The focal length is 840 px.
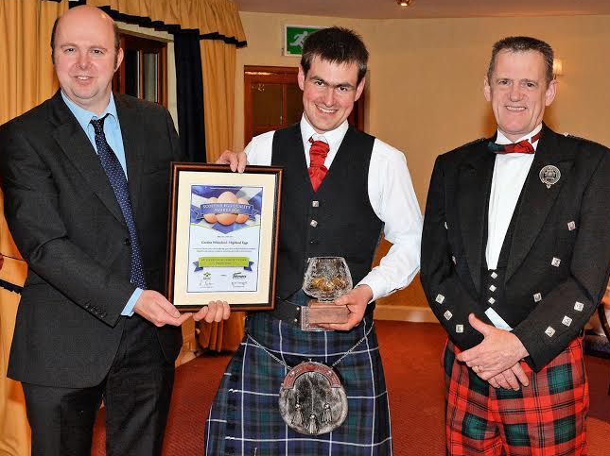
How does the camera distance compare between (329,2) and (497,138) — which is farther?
(329,2)

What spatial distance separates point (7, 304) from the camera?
4149 millimetres

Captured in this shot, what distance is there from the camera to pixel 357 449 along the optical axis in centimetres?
260

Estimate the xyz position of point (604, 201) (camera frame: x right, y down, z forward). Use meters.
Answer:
(0.85, -0.07, 2.37)

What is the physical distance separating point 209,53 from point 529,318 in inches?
181

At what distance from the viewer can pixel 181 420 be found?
16.6ft

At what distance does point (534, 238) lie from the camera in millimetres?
2405

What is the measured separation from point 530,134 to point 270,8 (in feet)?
16.2

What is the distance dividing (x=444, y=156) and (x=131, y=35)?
368cm

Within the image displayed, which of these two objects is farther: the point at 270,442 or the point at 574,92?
the point at 574,92

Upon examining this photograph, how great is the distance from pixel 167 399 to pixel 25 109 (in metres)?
2.21

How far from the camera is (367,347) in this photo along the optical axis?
8.72 feet

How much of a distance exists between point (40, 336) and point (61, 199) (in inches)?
15.7

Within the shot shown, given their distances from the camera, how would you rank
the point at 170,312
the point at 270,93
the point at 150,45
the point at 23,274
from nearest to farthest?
the point at 170,312 < the point at 23,274 < the point at 150,45 < the point at 270,93

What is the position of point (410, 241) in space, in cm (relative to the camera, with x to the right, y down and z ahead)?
(34, 4, 272)

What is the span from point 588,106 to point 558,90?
30cm

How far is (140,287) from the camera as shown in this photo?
2.49 meters

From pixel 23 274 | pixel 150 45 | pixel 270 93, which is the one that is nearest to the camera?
pixel 23 274

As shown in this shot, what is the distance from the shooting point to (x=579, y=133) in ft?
24.9

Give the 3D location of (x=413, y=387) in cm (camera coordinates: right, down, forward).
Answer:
(75, 111, 585)

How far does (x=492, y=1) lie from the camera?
681 cm

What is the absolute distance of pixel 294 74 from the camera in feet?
24.2

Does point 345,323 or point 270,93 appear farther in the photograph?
point 270,93
